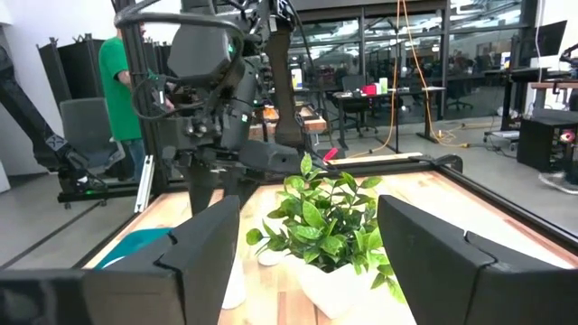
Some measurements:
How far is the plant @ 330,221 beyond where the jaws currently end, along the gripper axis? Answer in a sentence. The gripper's remaining advance to be level with the plant @ 330,221 is 17.2cm.
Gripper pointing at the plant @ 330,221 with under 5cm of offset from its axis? no
